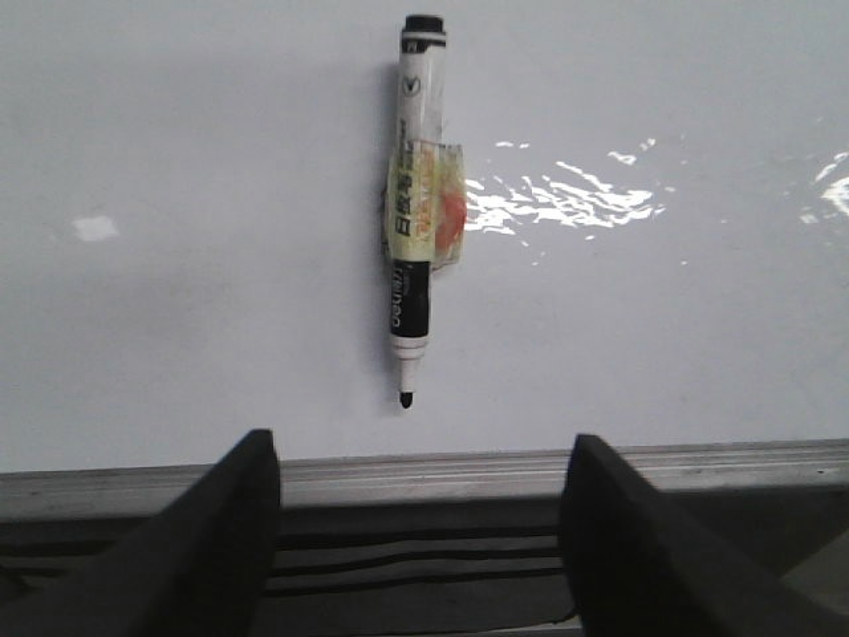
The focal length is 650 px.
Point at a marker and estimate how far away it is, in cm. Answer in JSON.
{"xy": [413, 198], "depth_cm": 21.8}
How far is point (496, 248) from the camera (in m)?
0.25
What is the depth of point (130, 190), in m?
0.24
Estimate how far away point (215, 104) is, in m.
0.23
